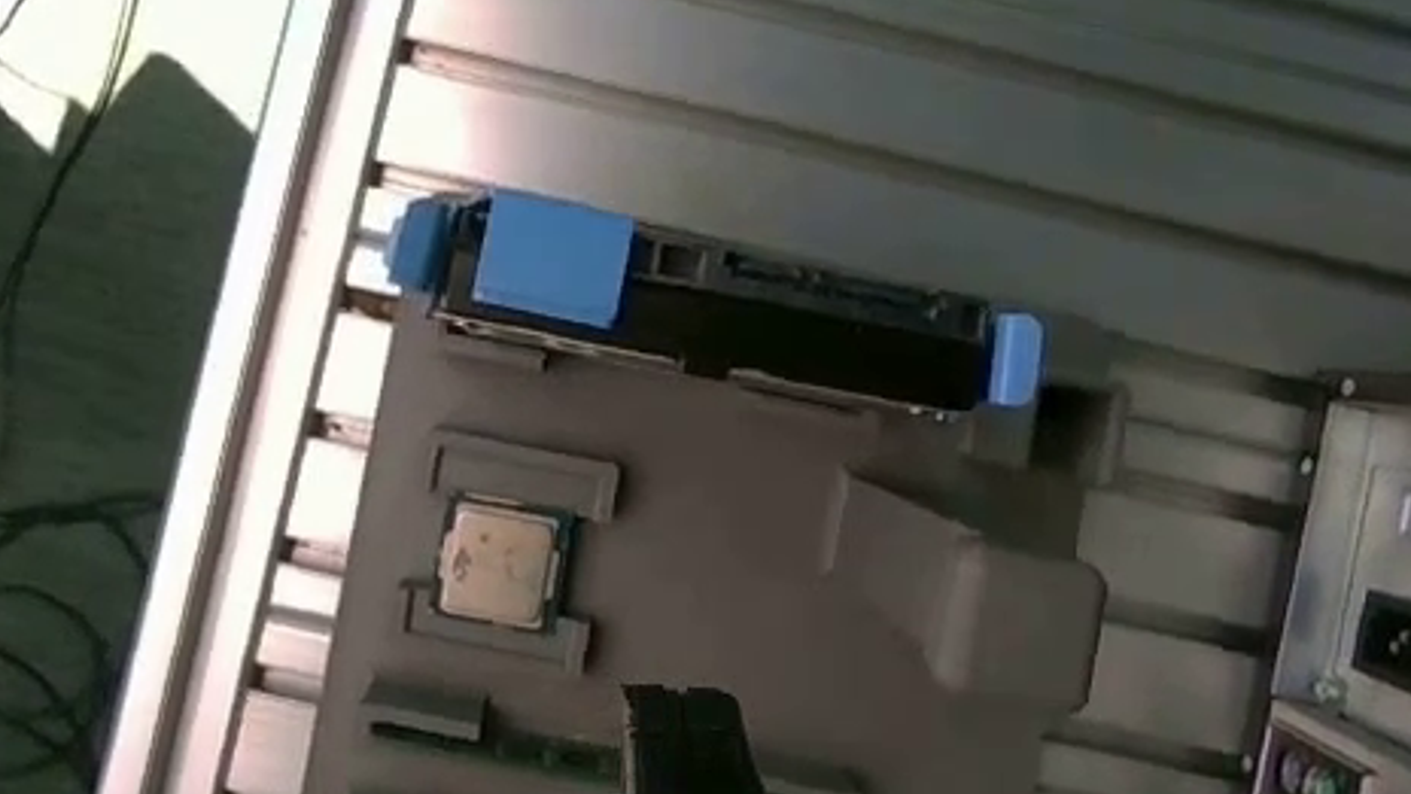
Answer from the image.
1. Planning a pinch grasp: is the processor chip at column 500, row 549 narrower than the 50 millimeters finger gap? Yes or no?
yes
